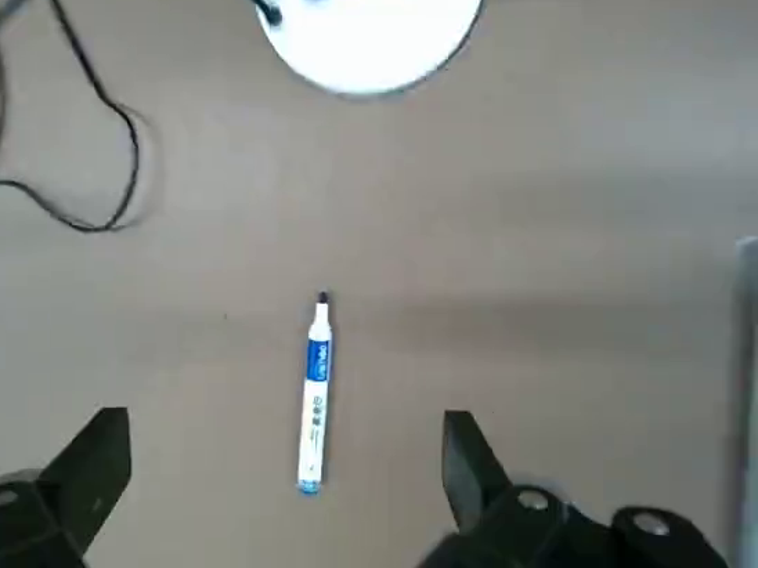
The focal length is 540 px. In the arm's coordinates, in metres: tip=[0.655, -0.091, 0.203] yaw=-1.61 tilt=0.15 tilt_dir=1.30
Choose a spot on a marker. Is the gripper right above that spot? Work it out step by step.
Marker: at (313, 419)
Going straight down, the gripper lands at: (356, 294)
Gap right in the picture ~ -0.026 m
Gap up in the picture ~ -0.082 m
Picture right, in the arm's axes = (cos(yaw), sin(yaw)) = (cos(-1.61), sin(-1.61)) = (-0.039, -0.999)
Picture up, in the arm's axes = (-sin(yaw), cos(yaw)) = (0.999, -0.039)
Move = gap right * picture right + gap up * picture up = -0.026 * (-0.039, -0.999) + (-0.082) * (0.999, -0.039) = (-0.081, 0.029) m
Target = tip + move = (0.655, -0.091) + (-0.081, 0.029) = (0.574, -0.062) m
Distance to move = sqrt((-0.081)**2 + 0.029**2) = 0.086 m
Lined up (within 0.02 m)? 0.086 >= 0.02, so no
